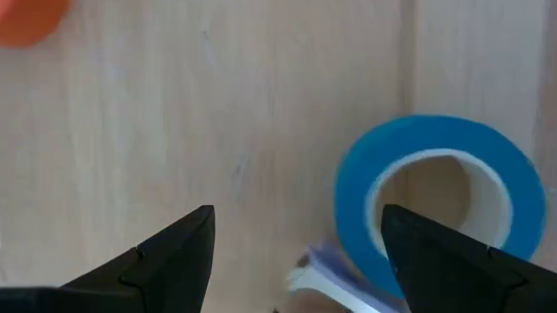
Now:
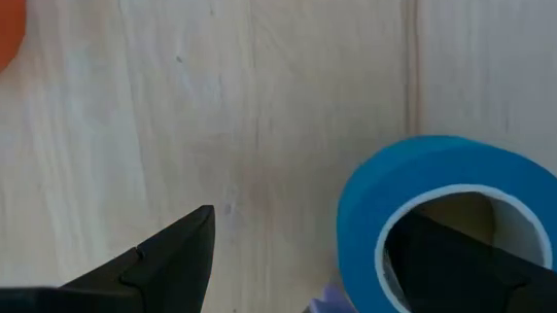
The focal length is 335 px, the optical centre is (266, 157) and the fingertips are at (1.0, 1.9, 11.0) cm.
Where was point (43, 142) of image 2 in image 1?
[77, 103]
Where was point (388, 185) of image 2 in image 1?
[379, 147]
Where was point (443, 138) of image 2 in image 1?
[428, 116]
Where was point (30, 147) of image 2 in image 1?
[65, 107]
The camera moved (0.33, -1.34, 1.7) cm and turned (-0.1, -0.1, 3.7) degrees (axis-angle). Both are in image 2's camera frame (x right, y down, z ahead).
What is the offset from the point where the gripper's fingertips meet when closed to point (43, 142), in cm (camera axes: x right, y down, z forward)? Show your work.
In image 1: (77, 103)
Lens distortion: small
Corrected for the turn = (77, 103) rotated by (0.1, 0.1, -3.7) degrees = (75, 115)
Disparity in x = 75 - 43 = 32 px
Pixels from centre = 75 - 266 = -191 px
Depth = (focal length * move right - pixels from centre * move ahead) / disparity = (335 * 0.33 - (-191) * 1.7) / 32 = (110.55 - (-324.7)) / 32 = 435.25 / 32 = 13.6 cm
Right of the camera = (x - centre x) * depth / focal length = (43 - 266) * 13.6 / 335 = -9.1 cm
Down from the camera = (y - centre y) * depth / focal length = (142 - 157) * 13.6 / 335 = -0.6 cm
From the fingertips = (right, down, depth) - fingertips = (-9.1, -0.6, 13.6) - (1.0, 1.9, 11.0) = (-10.1, -2.5, 2.6) cm
Between the fingers? no
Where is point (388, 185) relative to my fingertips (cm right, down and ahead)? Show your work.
In image 1: (379, 147)
Lens distortion: small
Corrected for the turn = (379, 147) rotated by (0.1, 0.1, -3.7) degrees = (379, 139)
Disparity in y = 139 - 185 = -46 px
Pixels from centre = 139 - 157 = -18 px
Depth = (focal length * move down - pixels from centre * move ahead) / disparity = (335 * (-1.34) - (-18) * 1.7) / (-46) = (-448.9 - (-30.6)) / (-46) = -418.3 / (-46) = 9.1 cm
Right of the camera = (x - centre x) * depth / focal length = (388 - 266) * 9.1 / 335 = 3.3 cm
Down from the camera = (y - centre y) * depth / focal length = (185 - 157) * 9.1 / 335 = 0.8 cm
From the fingertips = (right, down, depth) - fingertips = (3.3, 0.8, 9.1) - (1.0, 1.9, 11.0) = (2.3, -1.1, -1.9) cm
Between the fingers? maybe
